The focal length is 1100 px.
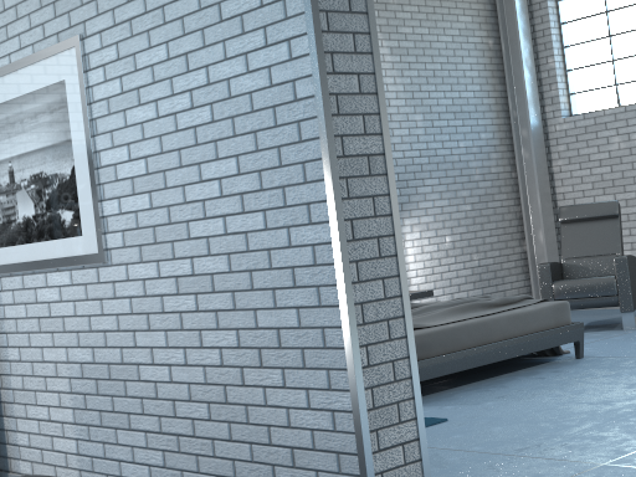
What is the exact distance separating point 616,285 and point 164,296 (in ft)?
19.3

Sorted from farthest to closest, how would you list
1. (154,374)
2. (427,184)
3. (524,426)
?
(427,184) > (524,426) > (154,374)

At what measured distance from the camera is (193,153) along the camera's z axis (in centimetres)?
427

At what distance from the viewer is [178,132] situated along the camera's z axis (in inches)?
170

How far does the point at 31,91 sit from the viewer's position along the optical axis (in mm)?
5115

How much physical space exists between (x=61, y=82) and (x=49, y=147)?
0.32 meters

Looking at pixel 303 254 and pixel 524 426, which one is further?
pixel 524 426

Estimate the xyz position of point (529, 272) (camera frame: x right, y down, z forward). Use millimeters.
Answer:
(2210, 355, 11742)

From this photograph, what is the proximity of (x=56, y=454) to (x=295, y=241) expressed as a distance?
2089 millimetres

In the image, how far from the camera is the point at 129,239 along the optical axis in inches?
183

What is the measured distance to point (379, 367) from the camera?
3807 millimetres

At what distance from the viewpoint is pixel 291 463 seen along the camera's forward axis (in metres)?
4.01

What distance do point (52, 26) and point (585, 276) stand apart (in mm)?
6411

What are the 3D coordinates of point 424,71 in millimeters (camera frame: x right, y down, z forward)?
(1048, -1657, 10974)

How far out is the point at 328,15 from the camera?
3.77 meters

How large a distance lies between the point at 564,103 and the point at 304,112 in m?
8.37

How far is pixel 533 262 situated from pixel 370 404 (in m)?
8.25

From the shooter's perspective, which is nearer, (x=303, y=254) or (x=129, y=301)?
(x=303, y=254)

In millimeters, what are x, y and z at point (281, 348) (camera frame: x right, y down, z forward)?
(-134, 397, 3990)

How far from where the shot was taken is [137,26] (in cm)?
447

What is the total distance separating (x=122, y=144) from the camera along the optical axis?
4624mm

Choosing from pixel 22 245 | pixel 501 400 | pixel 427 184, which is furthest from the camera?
pixel 427 184

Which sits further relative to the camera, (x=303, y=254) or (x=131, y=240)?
(x=131, y=240)
